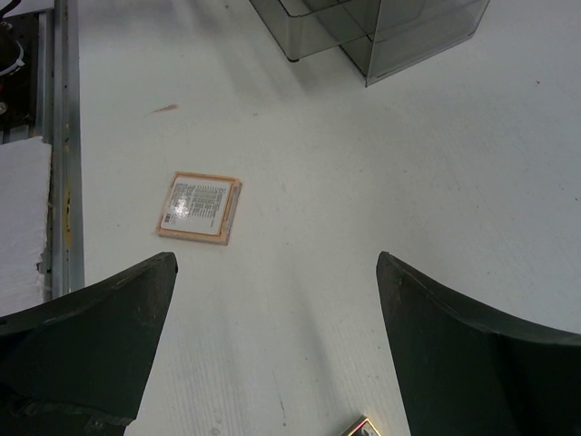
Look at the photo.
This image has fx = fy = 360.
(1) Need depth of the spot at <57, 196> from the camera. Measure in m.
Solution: 0.382 m
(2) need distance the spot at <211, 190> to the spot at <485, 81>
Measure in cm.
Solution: 34.0 cm
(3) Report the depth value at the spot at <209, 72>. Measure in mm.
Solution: 441 mm
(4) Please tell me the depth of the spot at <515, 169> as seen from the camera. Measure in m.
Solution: 0.365 m
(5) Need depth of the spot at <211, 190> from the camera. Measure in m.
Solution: 0.360 m
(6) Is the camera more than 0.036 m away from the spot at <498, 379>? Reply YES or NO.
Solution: YES
